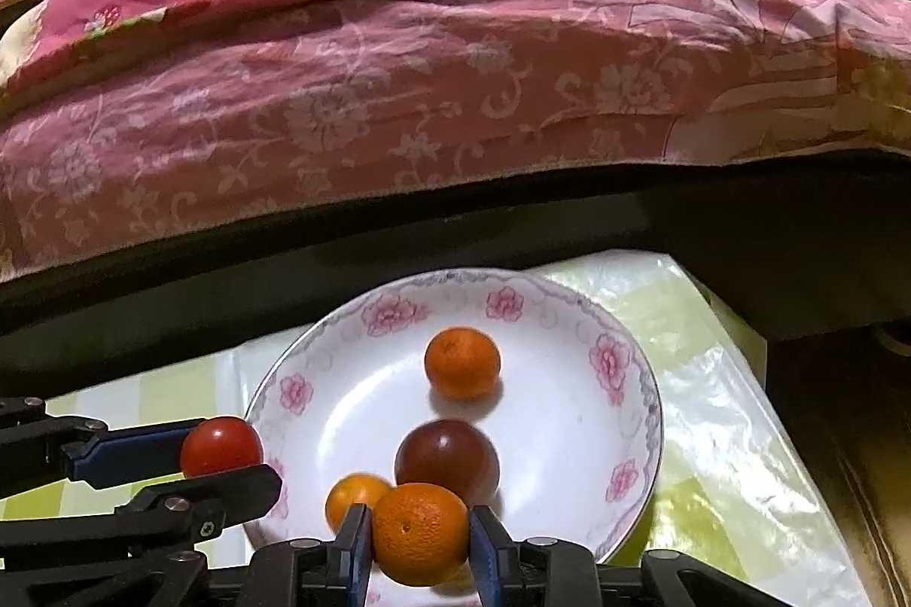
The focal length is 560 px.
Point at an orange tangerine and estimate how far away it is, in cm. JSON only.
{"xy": [418, 535], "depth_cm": 13.2}
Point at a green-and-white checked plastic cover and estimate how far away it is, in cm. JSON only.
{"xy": [731, 456], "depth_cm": 21.5}
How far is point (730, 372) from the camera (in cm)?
24.1
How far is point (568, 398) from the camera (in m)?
0.249
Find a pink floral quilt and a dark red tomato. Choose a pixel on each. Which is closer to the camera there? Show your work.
Pink floral quilt: at (416, 79), depth ≈ 25.5 cm
Dark red tomato: at (445, 459), depth ≈ 20.6 cm
Comparison: 20.6 < 25.5
Closer to the camera: dark red tomato
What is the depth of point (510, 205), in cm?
29.3
